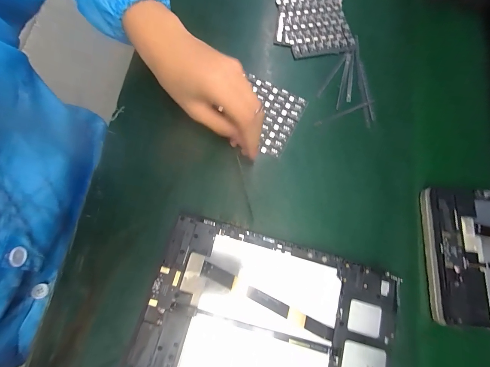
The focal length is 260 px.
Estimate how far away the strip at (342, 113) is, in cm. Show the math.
Endpoints: (315, 122), (370, 123)
True size ≈ 7.4 cm
Apparent size = √((370 - 315)² + (123 - 122)²) = 55 px
Depth = focal length · true size / apparent size = 260 · 7.4 / 55 = 35.0 cm
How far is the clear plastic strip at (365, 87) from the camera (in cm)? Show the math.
Endpoints: (355, 36), (373, 122)
True size ≈ 12.4 cm
Apparent size = √((373 - 355)² + (122 - 36)²) = 88 px
Depth = focal length · true size / apparent size = 260 · 12.4 / 88 = 36.6 cm
